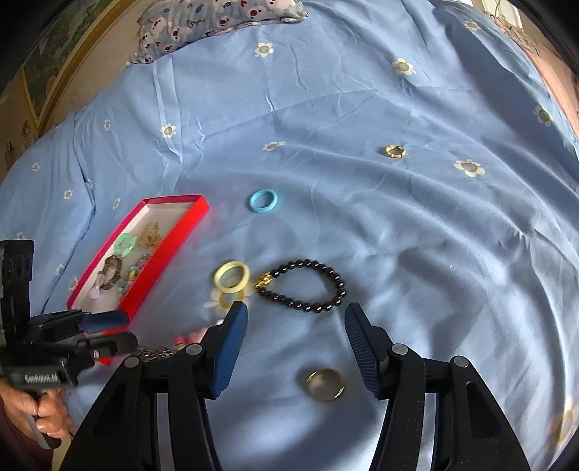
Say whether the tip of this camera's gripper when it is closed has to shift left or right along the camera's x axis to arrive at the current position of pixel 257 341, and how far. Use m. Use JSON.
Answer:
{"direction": "left", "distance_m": 0.029}

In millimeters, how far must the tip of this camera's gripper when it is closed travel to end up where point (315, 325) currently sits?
32

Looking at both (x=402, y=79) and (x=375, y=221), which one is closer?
(x=375, y=221)

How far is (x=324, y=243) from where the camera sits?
7.99 inches

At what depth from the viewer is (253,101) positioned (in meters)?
0.43

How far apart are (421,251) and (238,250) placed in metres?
0.18

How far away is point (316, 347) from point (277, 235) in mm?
127

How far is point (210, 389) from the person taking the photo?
0.06m

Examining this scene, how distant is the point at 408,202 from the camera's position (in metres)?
0.19

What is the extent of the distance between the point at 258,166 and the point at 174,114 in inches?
14.35

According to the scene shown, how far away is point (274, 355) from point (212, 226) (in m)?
0.20

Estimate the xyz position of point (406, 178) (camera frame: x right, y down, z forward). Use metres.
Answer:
(0.119, -0.076, 0.208)

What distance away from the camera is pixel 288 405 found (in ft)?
0.37

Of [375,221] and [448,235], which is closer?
[448,235]

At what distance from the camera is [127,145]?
0.50m

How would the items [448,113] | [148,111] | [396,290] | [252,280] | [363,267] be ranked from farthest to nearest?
[148,111] > [448,113] > [252,280] > [363,267] > [396,290]

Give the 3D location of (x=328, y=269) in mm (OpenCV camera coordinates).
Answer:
(28, 17, 180)

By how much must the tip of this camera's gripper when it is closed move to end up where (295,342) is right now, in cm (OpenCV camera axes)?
(0.0, 2.9, 1.7)

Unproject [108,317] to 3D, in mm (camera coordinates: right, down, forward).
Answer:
(-182, 66, 154)

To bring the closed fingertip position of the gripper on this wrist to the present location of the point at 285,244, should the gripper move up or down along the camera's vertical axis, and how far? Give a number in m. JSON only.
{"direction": "up", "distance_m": 0.042}

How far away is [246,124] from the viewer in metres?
0.45

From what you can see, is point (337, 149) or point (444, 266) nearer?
point (444, 266)

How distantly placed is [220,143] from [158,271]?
34.9 cm

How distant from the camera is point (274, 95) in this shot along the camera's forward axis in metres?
0.41

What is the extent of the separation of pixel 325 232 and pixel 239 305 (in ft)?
0.40

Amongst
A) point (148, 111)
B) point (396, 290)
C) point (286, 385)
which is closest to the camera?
point (286, 385)

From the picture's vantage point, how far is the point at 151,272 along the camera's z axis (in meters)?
0.24
